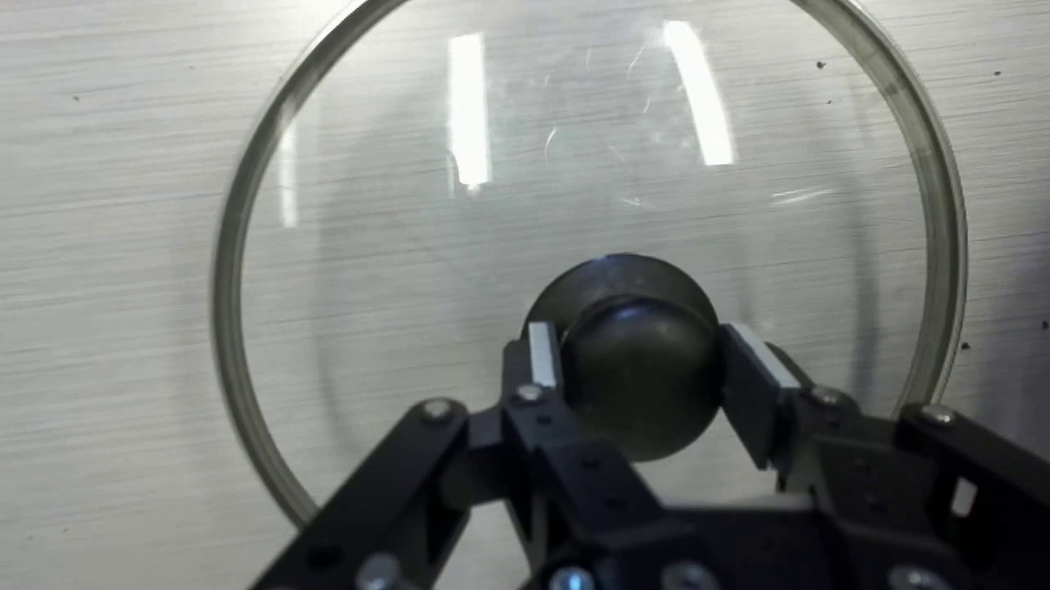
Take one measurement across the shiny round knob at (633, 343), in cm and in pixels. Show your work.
Physical size ≈ 5.7 cm
Edge pixels: (592, 259), (684, 447)
Size in the image = √((684 − 592)² + (447 − 259)²) = 209 px
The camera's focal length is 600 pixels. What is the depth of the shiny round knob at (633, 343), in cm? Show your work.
Distance = focal length × physical size ÷ size in the image = 600 × 5.7 ÷ 209 = 16.4 cm
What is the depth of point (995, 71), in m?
0.26
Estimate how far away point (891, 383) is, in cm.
28.7
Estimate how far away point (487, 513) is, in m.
0.29
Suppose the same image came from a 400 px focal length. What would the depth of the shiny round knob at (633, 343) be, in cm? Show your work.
Distance = focal length × physical size ÷ size in the image = 400 × 5.7 ÷ 209 = 10.9 cm
